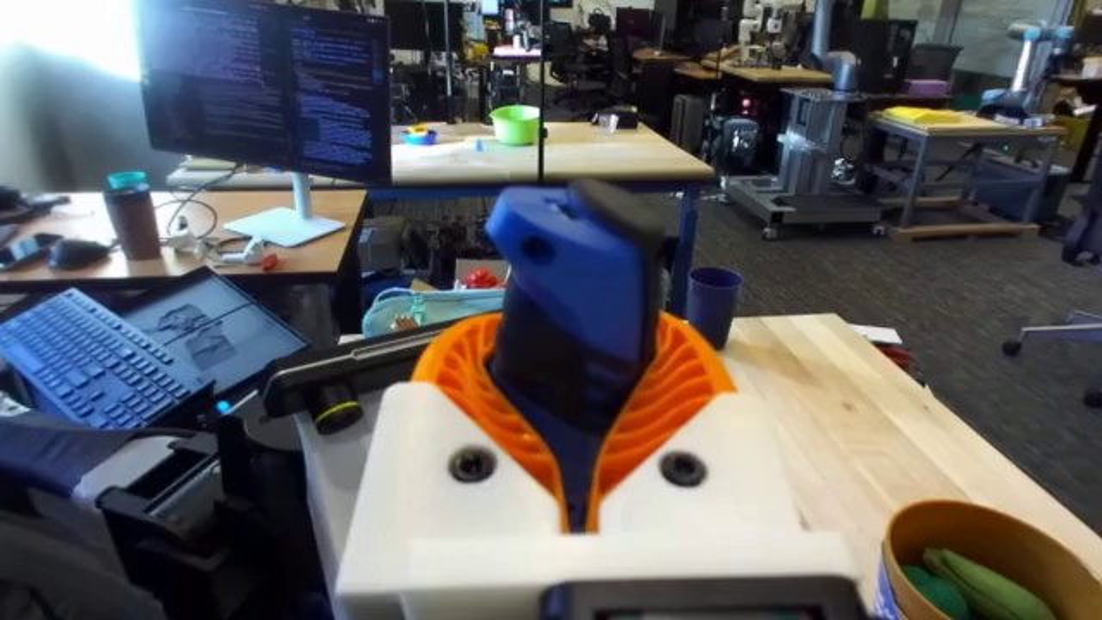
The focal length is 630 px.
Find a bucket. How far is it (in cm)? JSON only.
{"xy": [513, 119], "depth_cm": 225.3}
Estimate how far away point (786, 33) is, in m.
4.354
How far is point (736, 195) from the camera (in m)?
4.067
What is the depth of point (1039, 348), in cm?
255.3
